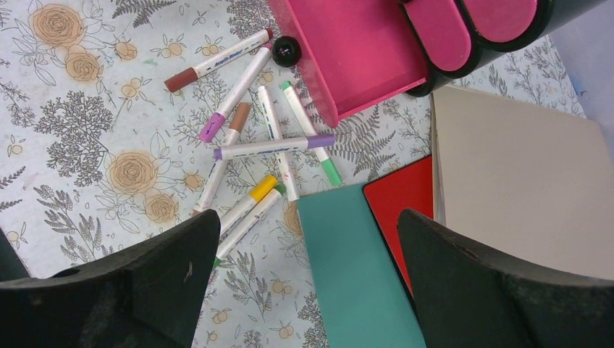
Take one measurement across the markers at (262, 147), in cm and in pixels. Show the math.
Actual size ≈ 12.3 cm
Endpoints: (213, 154), (335, 139)
Size in pixels = sqrt((335 - 213)^2 + (154 - 139)^2) = 123 px
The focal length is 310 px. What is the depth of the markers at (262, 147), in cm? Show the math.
Depth = focal length * actual size / size in pixels = 310 * 12.3 / 123 = 31.0 cm
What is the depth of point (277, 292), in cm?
32.2
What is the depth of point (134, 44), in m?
0.298
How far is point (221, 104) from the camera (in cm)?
31.1
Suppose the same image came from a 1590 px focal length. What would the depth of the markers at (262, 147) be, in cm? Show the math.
Depth = focal length * actual size / size in pixels = 1590 * 12.3 / 123 = 159.0 cm
